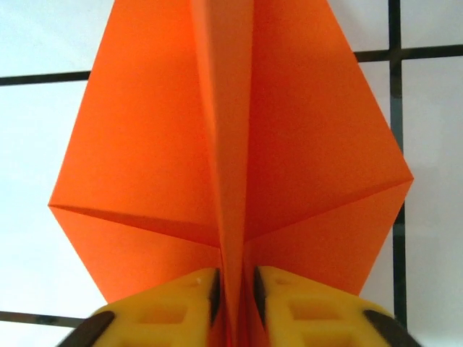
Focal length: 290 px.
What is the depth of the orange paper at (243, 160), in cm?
9.8
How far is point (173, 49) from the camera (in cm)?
9.7
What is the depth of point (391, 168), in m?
0.093
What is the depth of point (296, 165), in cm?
9.4
